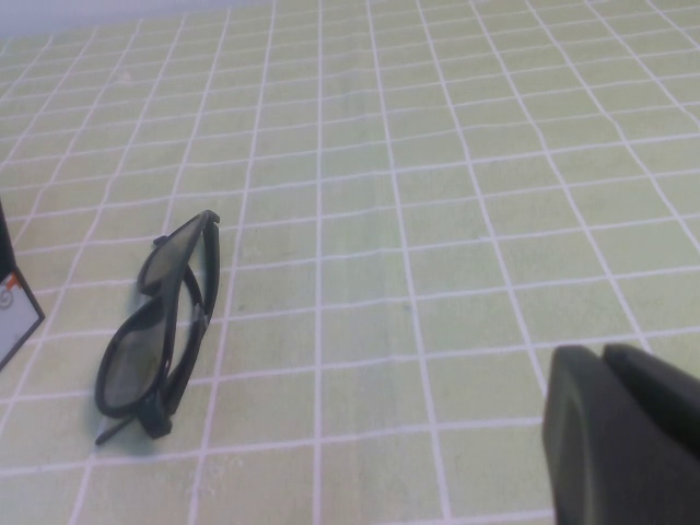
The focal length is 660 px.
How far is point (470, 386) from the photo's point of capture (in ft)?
0.99

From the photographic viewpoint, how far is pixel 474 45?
57.1 centimetres

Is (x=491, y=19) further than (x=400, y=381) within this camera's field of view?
Yes

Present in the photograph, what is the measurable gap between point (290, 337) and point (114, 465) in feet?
0.33

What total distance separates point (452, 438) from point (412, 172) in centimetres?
20.8

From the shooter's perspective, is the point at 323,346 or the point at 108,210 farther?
the point at 108,210

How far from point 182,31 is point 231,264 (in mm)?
399

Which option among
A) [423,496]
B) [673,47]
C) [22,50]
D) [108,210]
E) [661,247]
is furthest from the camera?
[22,50]

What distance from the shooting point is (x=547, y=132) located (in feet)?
1.49

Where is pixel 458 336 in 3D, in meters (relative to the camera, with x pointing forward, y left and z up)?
(0.326, -0.055, -0.029)

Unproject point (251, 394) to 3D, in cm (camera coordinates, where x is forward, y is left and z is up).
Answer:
(31.4, 4.6, -5.6)

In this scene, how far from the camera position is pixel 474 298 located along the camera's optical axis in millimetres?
345

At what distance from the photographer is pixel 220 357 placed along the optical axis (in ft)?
1.10

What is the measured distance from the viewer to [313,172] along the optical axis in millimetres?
455

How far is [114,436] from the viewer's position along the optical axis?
1.002 feet

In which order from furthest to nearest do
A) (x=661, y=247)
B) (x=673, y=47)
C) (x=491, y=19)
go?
(x=491, y=19)
(x=673, y=47)
(x=661, y=247)

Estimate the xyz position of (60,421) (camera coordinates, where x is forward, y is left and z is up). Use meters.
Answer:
(0.317, 0.136, -0.069)

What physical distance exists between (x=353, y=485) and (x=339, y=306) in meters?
0.11

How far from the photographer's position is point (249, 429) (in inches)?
11.78

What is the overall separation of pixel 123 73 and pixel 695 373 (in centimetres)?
54.6

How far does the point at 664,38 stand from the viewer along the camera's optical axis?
53.3 cm

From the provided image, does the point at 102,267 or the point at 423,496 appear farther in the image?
the point at 102,267
